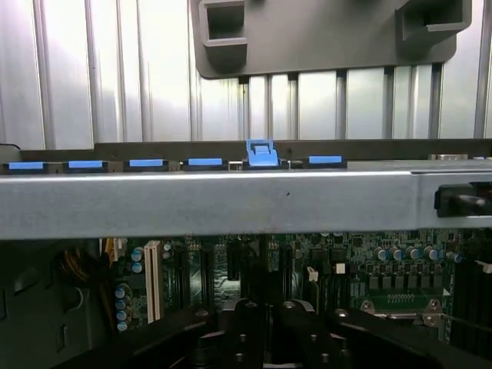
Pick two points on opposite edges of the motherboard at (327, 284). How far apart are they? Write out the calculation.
Real span ≈ 27.5 cm
Edge pixels: (115, 284), (452, 284)
Span in the image = 452 − 115 = 337 px
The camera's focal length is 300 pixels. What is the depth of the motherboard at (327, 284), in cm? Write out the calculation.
Distance = focal length × real span ÷ span in the image = 300 × 27.5 ÷ 337 = 24.5 cm
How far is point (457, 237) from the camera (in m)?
0.24
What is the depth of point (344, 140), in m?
0.24
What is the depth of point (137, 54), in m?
0.24
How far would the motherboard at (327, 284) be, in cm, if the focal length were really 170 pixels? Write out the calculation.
Distance = focal length × real span ÷ span in the image = 170 × 27.5 ÷ 337 = 13.9 cm
